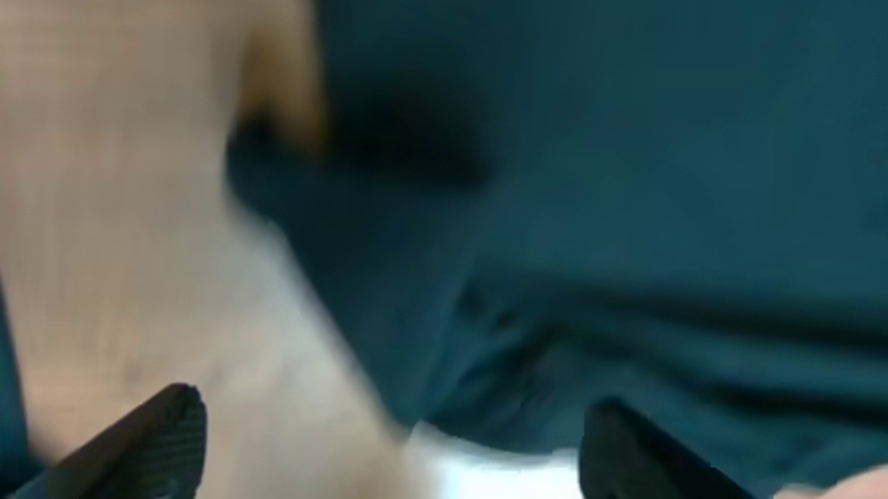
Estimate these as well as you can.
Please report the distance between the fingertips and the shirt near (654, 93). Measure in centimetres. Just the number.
16.6
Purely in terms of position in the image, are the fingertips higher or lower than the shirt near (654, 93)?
lower
